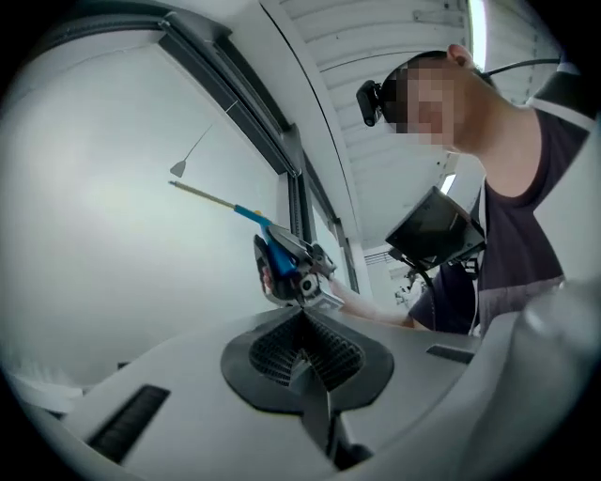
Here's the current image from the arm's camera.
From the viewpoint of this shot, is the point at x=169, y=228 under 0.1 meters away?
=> No
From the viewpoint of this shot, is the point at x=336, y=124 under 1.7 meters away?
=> Yes
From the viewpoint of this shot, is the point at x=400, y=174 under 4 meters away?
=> Yes
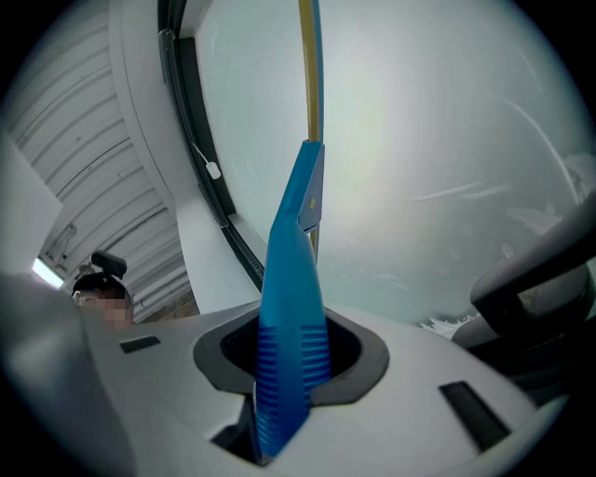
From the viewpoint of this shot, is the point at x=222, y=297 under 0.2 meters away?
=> No
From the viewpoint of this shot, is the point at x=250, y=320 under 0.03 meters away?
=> No
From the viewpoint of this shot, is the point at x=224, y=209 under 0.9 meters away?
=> Yes
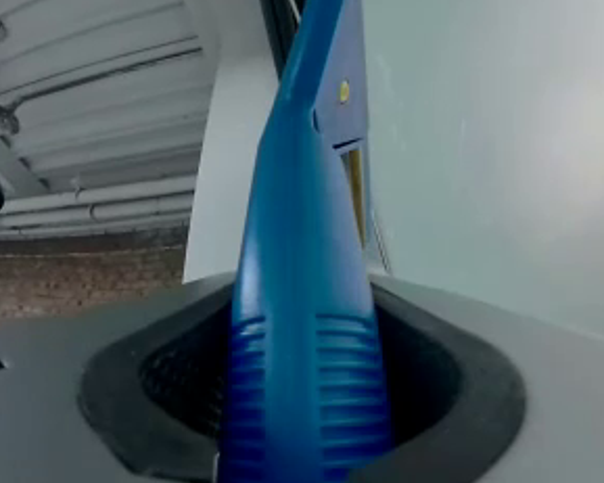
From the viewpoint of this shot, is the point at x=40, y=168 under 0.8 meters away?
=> No
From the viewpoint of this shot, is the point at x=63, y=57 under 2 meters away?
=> Yes
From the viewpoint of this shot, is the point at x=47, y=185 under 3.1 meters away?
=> Yes
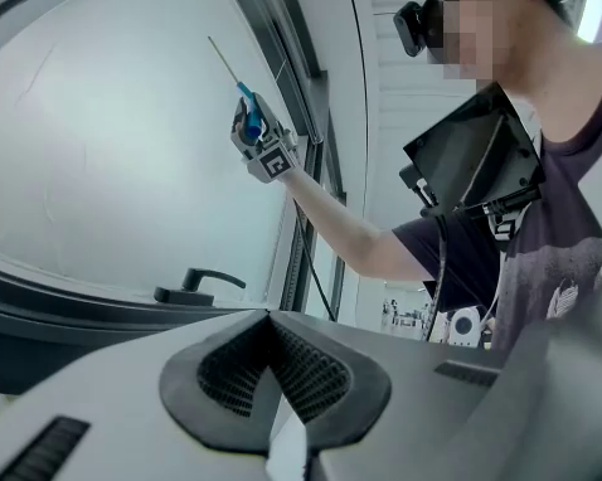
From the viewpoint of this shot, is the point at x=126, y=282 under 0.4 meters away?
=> Yes
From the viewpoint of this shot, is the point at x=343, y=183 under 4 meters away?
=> Yes
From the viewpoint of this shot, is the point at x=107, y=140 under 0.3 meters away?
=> Yes
